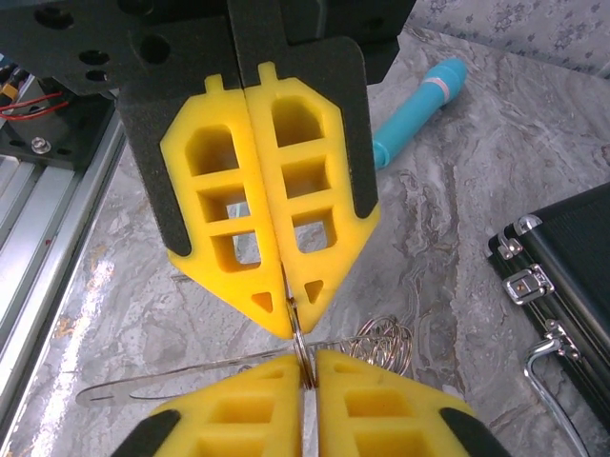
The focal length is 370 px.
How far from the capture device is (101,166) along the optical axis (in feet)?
1.035

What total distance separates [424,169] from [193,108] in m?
0.365

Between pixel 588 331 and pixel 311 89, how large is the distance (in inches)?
12.56

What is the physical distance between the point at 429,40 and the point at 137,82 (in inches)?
22.77

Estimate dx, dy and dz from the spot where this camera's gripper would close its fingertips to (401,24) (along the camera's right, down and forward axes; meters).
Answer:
(0.027, -0.095, 0.014)

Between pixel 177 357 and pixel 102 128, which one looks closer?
pixel 177 357

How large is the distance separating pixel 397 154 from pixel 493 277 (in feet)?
0.524

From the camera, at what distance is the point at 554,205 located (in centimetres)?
33.7

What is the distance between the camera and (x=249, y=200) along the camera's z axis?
8.3 cm

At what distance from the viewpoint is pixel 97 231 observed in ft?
0.937

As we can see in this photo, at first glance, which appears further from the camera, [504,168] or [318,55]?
[504,168]

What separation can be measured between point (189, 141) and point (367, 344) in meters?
0.250

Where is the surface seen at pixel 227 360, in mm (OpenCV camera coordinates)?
(-56, 93, 261)

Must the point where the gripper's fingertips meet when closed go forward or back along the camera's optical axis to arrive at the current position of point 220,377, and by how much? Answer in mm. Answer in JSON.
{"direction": "forward", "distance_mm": 161}

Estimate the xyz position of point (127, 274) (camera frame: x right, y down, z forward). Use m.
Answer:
(-0.133, 0.034, 0.275)

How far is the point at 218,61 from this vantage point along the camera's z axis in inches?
3.08

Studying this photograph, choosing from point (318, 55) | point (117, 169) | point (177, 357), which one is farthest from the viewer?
point (117, 169)

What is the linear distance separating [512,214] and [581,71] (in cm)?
44.9

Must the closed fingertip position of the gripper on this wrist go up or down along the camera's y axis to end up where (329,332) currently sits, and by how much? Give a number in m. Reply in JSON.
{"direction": "down", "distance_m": 0.045}

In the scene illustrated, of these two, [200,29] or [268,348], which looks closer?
[200,29]

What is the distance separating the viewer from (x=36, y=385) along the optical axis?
228 millimetres

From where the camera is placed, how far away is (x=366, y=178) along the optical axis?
8.5 cm

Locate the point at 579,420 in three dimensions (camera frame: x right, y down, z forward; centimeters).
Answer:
(22.3, 15.6, 30.1)

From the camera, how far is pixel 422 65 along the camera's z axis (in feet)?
1.679

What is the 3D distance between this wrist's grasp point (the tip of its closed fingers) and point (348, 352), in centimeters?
20.2

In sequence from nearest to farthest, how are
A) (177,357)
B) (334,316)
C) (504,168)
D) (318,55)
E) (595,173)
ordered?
(318,55)
(177,357)
(334,316)
(504,168)
(595,173)

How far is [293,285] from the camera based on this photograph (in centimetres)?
9.0
